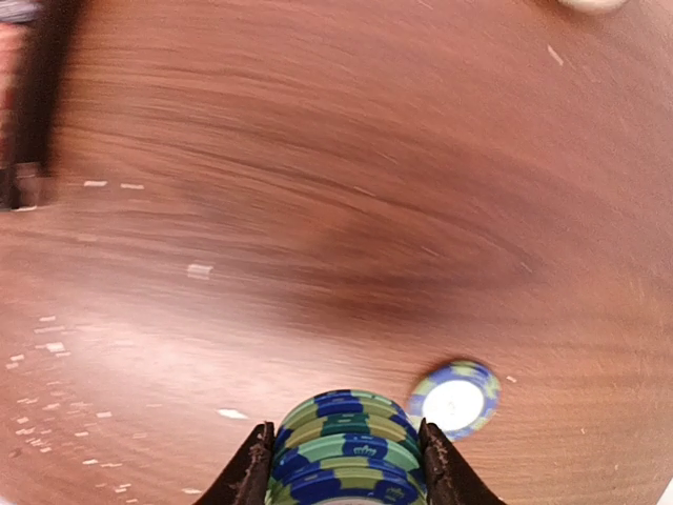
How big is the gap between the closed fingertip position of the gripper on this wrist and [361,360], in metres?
0.058

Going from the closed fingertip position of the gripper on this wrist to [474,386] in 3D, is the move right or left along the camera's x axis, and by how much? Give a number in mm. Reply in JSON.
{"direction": "right", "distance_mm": 59}

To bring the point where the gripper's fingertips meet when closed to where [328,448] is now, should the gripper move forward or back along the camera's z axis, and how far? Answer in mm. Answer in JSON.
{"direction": "back", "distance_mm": 22}

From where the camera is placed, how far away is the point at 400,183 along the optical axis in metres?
0.143

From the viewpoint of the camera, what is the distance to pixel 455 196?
144 mm

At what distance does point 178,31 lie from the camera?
131 mm

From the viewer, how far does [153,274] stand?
14.2cm

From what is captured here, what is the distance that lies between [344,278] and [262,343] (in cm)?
4.5

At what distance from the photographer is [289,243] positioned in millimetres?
143

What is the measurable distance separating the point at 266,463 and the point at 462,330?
10.8 cm

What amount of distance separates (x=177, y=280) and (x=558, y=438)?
21.9cm

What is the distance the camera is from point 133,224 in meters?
0.139

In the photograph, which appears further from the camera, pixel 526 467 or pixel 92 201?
pixel 526 467

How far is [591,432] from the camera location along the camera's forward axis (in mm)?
161

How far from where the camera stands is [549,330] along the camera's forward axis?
15.2 cm

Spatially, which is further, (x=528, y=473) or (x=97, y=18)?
(x=528, y=473)

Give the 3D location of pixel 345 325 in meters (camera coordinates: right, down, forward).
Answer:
(0.002, 0.031, 0.148)

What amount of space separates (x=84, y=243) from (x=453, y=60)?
7.47 inches

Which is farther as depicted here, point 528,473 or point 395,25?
point 528,473

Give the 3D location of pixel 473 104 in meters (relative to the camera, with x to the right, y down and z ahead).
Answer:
(0.058, -0.064, 0.140)

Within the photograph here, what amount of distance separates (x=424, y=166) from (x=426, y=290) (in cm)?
5.2

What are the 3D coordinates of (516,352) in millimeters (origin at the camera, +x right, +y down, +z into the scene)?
(84, 49, 153)

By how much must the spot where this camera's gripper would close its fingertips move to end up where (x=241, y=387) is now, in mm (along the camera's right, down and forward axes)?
(-47, 7, 56)

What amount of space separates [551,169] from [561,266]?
46mm

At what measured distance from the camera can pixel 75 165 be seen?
0.135m
